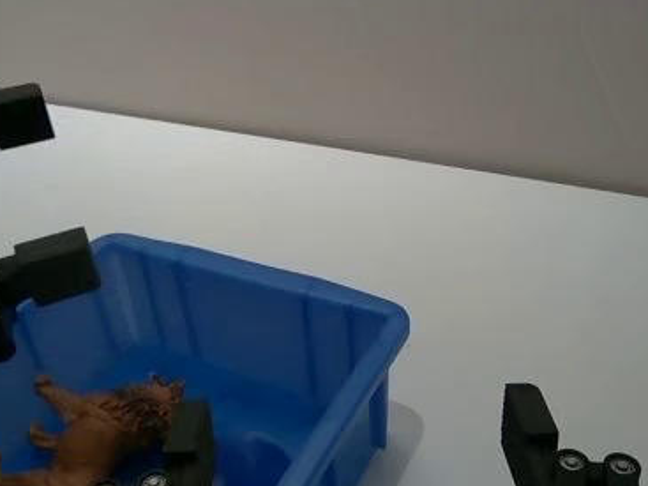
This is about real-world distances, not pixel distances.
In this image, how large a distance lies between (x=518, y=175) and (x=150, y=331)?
319mm

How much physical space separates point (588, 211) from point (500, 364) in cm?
17.5

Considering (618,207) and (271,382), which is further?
(618,207)

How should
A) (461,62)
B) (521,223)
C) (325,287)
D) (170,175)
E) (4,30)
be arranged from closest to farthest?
1. (325,287)
2. (521,223)
3. (461,62)
4. (170,175)
5. (4,30)

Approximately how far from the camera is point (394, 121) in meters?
0.578

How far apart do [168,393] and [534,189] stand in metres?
0.320

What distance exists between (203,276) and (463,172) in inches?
10.78

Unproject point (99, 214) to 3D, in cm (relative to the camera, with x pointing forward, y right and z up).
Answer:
(53.7, -17.2, 2.2)

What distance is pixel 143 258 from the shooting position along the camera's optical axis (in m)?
0.367

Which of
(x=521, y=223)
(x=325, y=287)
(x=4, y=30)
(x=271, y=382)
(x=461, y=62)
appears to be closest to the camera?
(x=325, y=287)

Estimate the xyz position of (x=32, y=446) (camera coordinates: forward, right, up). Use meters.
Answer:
(0.343, -0.143, -0.099)

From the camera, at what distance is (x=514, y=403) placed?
16.8 cm

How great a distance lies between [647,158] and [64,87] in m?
0.551

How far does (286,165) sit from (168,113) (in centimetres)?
16.1

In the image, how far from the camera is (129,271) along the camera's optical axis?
1.235 ft

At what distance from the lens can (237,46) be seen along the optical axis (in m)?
0.601

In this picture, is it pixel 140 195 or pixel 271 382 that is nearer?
pixel 271 382

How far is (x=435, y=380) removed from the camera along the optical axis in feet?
1.232

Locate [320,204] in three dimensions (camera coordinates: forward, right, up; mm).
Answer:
(530, -3, 30)

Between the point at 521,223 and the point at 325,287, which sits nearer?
the point at 325,287

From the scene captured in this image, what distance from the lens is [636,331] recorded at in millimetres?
398

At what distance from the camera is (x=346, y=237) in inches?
19.41

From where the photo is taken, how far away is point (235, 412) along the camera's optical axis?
14.10 inches
